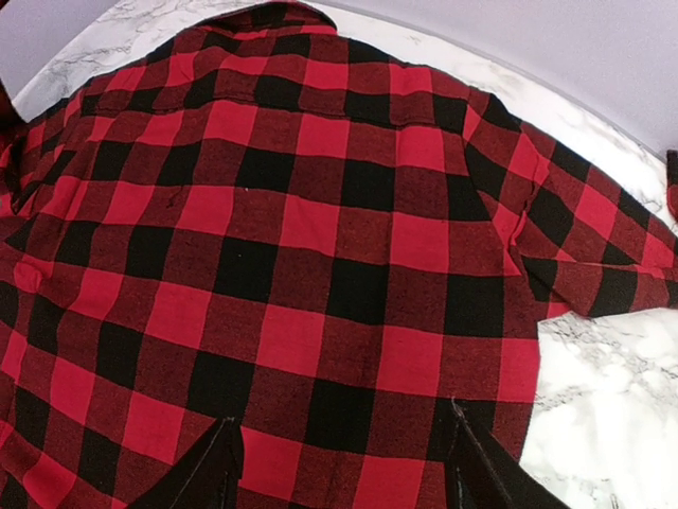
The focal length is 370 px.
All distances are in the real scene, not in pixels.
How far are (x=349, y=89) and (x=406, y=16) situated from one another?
0.532ft

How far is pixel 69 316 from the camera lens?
22.8 cm

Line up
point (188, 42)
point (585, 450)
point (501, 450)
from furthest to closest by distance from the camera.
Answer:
point (188, 42)
point (585, 450)
point (501, 450)

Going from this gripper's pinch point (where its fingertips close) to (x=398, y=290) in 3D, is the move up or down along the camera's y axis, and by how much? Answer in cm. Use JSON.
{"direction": "up", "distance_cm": 2.8}

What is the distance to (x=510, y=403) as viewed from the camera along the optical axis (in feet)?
0.632

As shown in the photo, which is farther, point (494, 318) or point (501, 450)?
point (494, 318)

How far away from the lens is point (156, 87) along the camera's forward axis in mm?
322

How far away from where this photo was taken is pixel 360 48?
0.310 meters

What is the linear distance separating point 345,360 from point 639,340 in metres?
0.234

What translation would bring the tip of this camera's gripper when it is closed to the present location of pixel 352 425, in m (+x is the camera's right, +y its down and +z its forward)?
(0.012, 0.050, 0.104)

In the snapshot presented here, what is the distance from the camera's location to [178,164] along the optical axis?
277 mm

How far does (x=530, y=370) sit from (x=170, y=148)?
0.322 meters

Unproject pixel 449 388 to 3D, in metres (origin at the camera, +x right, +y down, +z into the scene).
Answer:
(0.073, 0.083, 0.205)

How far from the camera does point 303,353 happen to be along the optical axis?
21.8 centimetres

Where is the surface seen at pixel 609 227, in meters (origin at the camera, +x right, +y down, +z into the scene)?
(0.235, -0.021, 0.244)

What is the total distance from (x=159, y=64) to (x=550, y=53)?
0.416 meters

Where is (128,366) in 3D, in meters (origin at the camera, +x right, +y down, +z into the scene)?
(-0.138, 0.078, 0.216)

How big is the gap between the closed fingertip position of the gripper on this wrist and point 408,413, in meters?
0.123

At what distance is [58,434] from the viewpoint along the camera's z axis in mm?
196

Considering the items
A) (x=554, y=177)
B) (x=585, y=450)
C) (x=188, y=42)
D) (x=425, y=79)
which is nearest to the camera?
(x=585, y=450)

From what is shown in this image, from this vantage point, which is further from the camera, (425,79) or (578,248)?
(425,79)

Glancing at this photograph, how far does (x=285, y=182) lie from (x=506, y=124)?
196 mm

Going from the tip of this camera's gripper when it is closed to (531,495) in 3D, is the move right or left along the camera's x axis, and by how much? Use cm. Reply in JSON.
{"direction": "right", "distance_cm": 3.8}

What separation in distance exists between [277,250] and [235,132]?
0.358 ft

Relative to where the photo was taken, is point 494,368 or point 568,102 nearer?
point 494,368

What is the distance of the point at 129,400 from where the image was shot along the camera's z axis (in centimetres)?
20.7

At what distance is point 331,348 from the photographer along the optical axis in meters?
0.218
